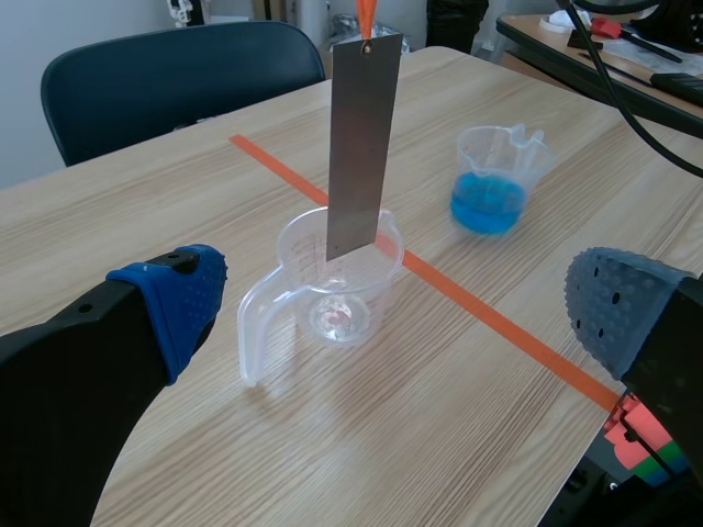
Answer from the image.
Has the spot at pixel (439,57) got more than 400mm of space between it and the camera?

Yes.

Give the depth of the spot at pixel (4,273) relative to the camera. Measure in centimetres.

39.7

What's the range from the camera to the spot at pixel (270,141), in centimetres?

60.1

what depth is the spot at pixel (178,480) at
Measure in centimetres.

27.9

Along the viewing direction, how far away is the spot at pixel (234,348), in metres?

0.355

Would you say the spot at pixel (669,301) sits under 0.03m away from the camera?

No.

